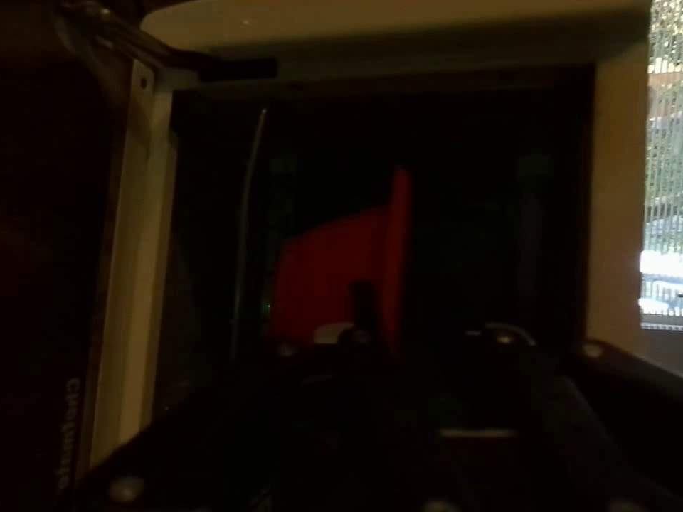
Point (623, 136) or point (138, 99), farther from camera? point (138, 99)
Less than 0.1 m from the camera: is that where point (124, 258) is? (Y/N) N
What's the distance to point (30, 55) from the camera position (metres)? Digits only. 0.175
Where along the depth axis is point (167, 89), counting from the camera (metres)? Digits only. 0.207
